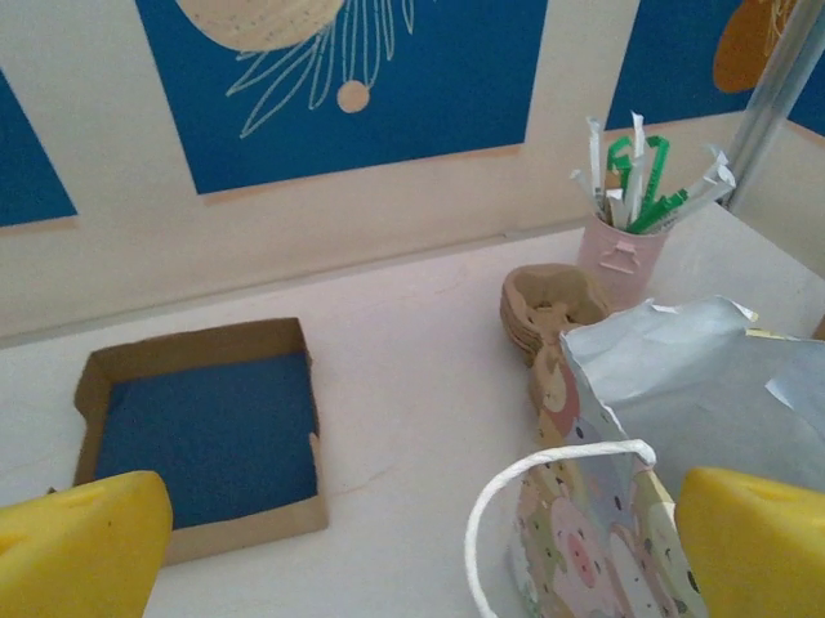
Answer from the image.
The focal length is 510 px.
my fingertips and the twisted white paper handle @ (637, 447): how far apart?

0.12 meters

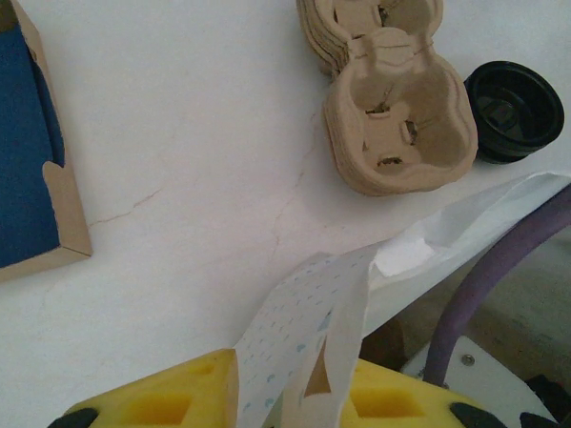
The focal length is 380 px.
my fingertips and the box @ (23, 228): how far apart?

0.27 meters

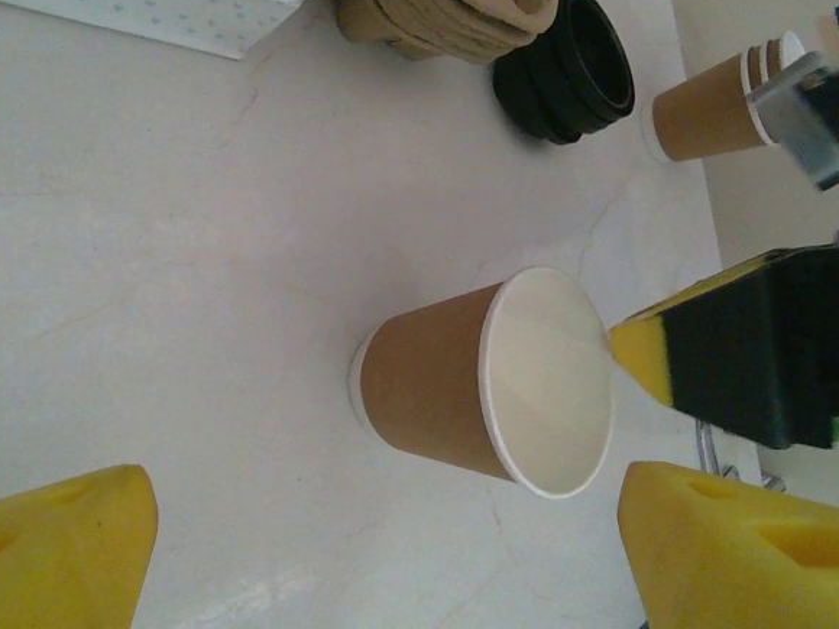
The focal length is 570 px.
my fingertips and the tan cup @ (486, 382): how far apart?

0.10 meters

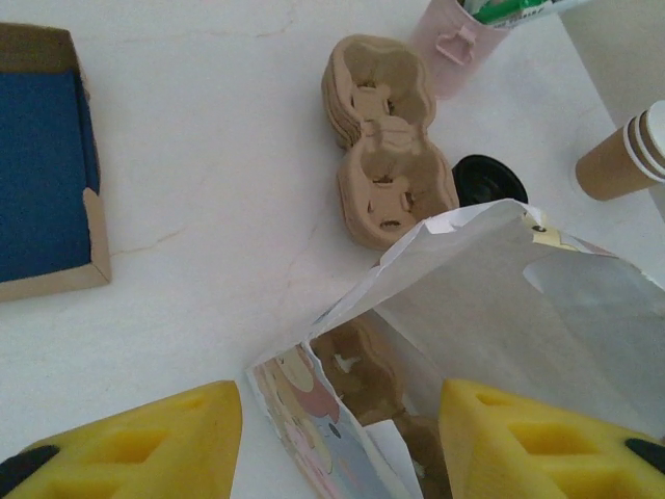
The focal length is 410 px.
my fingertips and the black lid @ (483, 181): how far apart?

0.42 meters

